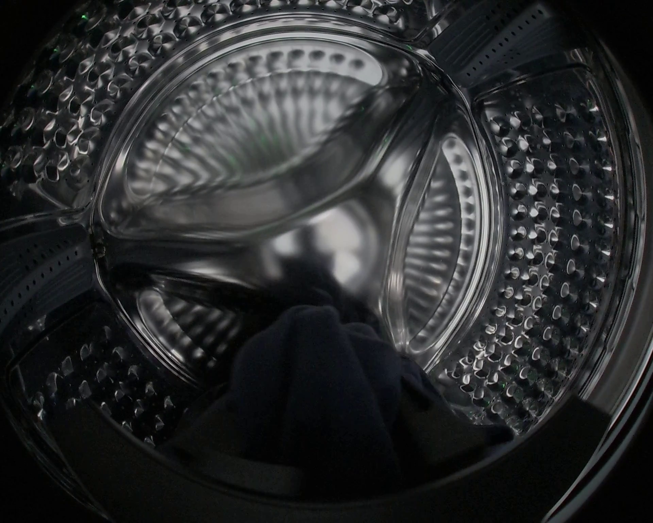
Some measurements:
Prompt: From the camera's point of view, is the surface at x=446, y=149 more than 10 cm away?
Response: Yep.

